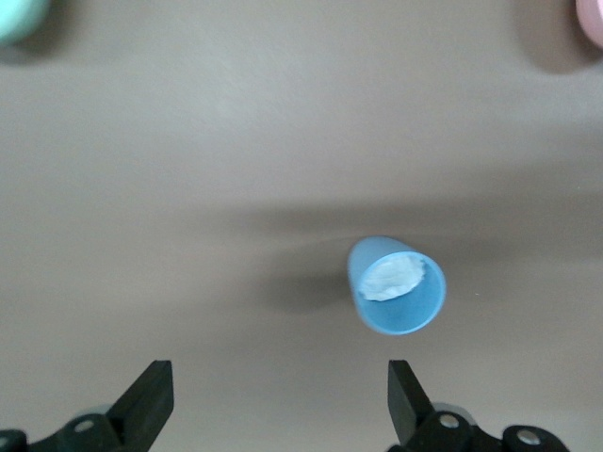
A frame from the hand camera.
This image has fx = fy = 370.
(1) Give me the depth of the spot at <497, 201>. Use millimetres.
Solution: about 419 millimetres
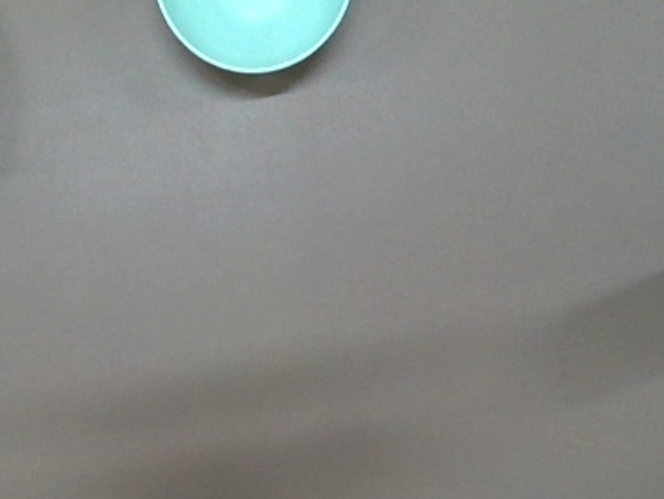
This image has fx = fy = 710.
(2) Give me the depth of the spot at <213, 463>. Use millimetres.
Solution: about 551 millimetres
